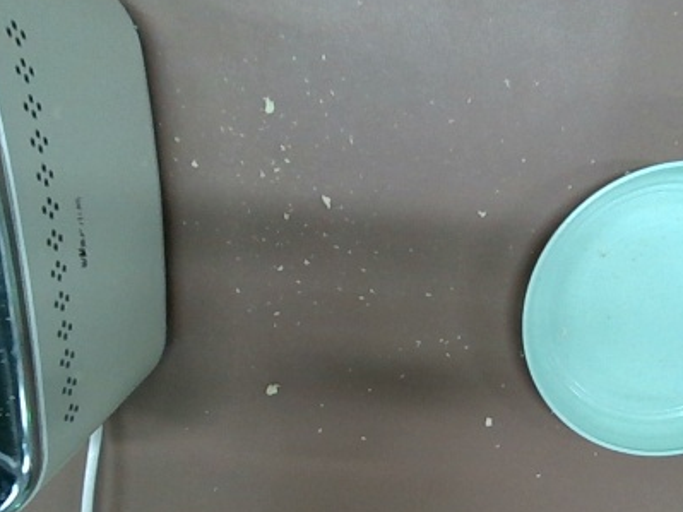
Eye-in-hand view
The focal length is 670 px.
Q1. Measure the spot at (x=659, y=24) to the spot at (x=670, y=213), straight line. Use mm. No need to be exact. Return JSON.
A1. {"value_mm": 113}

Q2. Estimate depth: the spot at (x=356, y=79). Use mm. No need to be exact. Return JSON.
A2. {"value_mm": 409}

Q3. Find the depth of the spot at (x=0, y=43). Use mm. No need to be exact. Return JSON.
A3. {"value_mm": 263}

Q4. I'd like the distance from the camera to the spot at (x=298, y=262). Use mm. No need to be exact. Return JSON.
A4. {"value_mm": 436}

Q5. Is the spot at (x=670, y=213) nearer than 940 mm to the camera or not? Return JSON.
A5. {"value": true}

